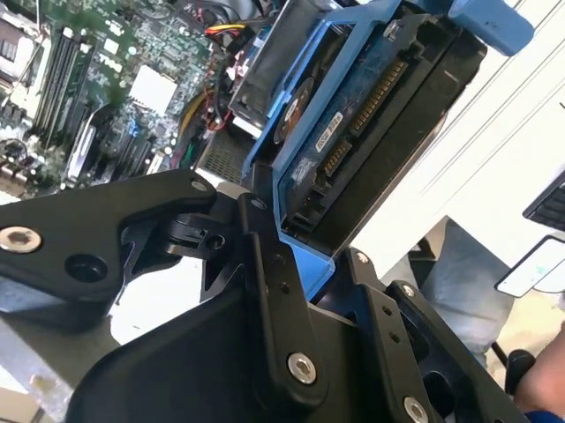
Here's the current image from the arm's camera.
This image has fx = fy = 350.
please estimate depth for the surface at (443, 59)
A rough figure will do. 101 millimeters
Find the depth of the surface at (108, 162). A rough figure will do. 476 millimeters
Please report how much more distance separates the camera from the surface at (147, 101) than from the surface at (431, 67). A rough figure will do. 329 millimeters
